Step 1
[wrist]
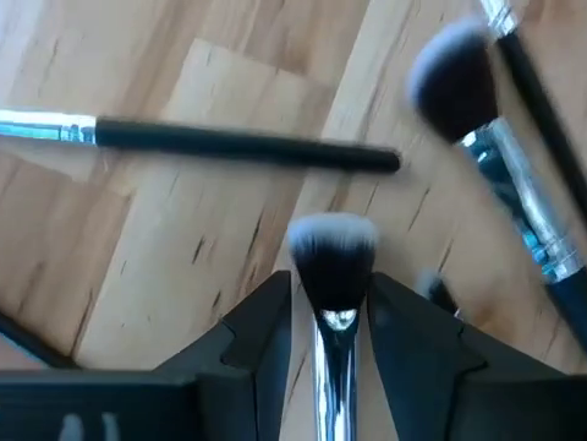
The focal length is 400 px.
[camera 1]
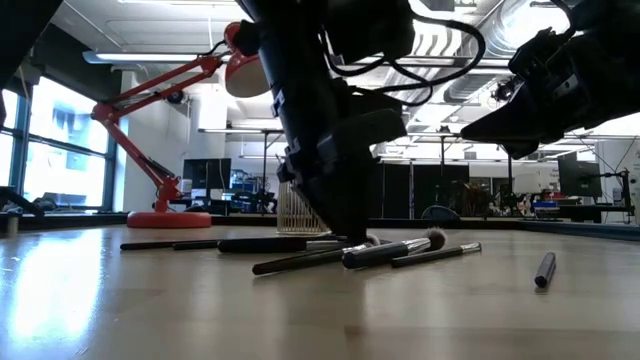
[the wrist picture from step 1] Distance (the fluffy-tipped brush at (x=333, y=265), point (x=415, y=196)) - 2.8 cm.
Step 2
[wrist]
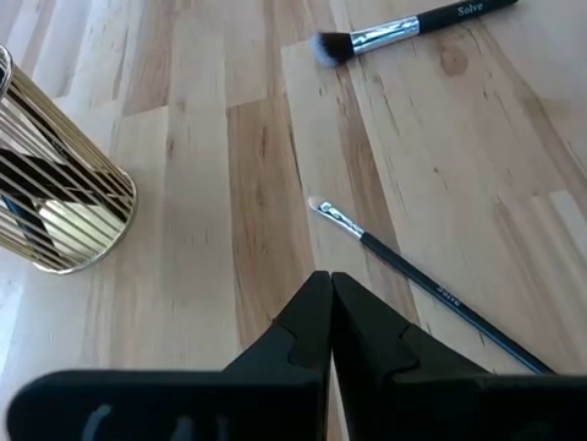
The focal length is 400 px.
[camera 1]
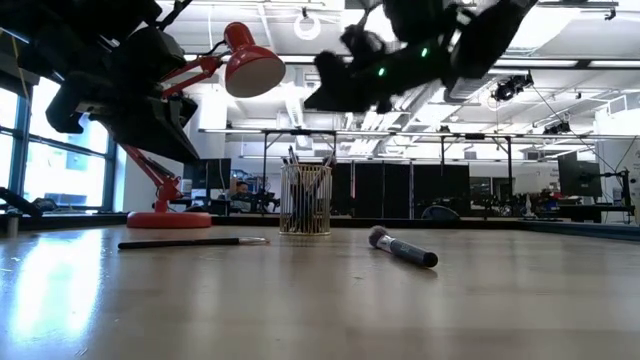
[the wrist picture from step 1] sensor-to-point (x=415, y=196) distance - 10.0 cm.
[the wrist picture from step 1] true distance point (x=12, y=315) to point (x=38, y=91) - 5.7 cm.
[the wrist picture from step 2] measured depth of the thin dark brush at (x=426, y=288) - 18.3 cm.
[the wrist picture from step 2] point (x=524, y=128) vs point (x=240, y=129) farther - Point (x=240, y=129).
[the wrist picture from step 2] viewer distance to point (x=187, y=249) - 22.5 cm.
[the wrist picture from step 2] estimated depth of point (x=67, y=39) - 37.1 cm.
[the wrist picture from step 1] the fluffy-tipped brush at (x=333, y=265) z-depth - 9.3 cm.
